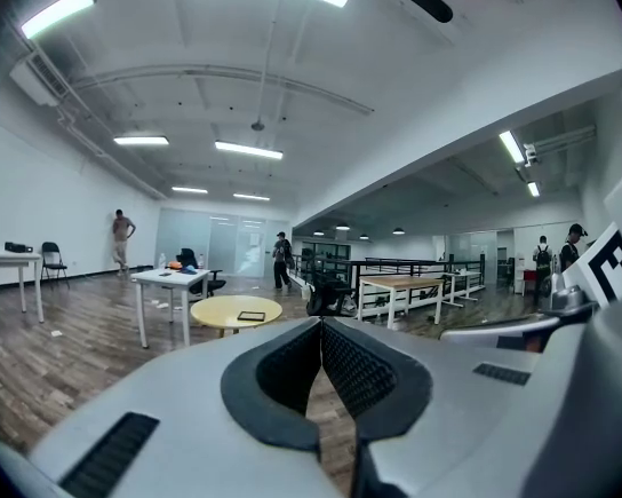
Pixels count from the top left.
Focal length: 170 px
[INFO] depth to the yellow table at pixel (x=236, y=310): 3.5 feet.
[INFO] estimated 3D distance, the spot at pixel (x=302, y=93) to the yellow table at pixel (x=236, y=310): 9.4 feet.
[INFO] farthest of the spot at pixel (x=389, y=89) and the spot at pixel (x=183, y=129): The spot at pixel (x=183, y=129).
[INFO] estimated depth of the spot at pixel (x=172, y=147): 11.9 feet.
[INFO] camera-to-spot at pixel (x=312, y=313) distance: 6.5 feet.
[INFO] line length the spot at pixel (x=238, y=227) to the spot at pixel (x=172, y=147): 10.9 feet.
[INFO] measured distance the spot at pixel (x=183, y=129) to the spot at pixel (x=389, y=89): 14.3 feet.
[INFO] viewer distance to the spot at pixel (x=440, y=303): 8.0 feet.
